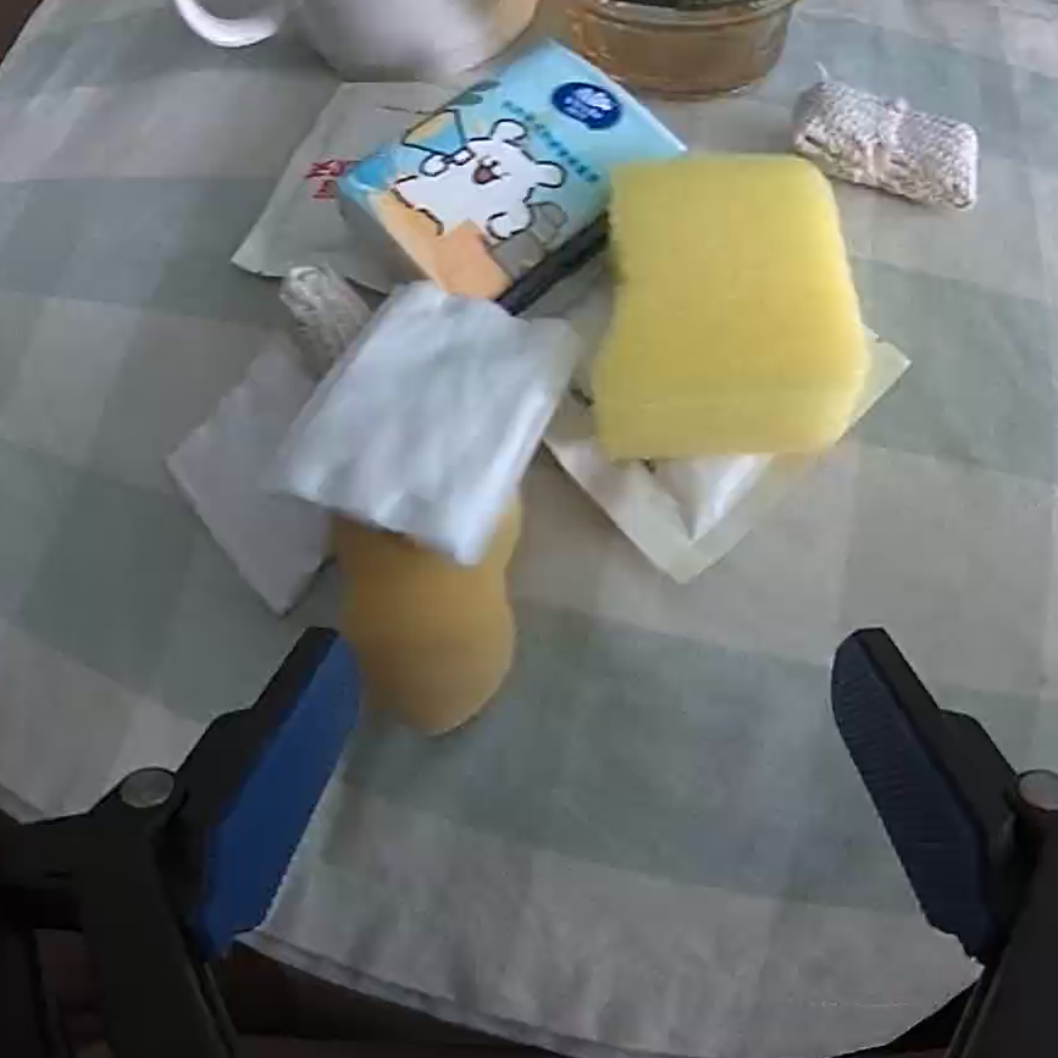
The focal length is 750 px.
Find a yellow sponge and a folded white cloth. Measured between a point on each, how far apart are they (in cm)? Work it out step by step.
Yellow sponge: at (732, 305), depth ~ 14.7 cm
Folded white cloth: at (427, 433), depth ~ 13.7 cm
Offset in the image plane ~ 6.4 cm
Depth offset = 14.7 - 13.7 = 1.0 cm
Distance = sqrt(offset in the image plane**2 + depth offset**2) = sqrt(6.4**2 + 1.0**2) = 6.5 cm
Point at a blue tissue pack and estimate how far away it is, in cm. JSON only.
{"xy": [494, 171], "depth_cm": 17.0}
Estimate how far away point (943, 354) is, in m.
0.18
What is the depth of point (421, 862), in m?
0.14
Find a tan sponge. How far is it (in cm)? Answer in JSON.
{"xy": [433, 622], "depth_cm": 13.3}
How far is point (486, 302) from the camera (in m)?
0.16
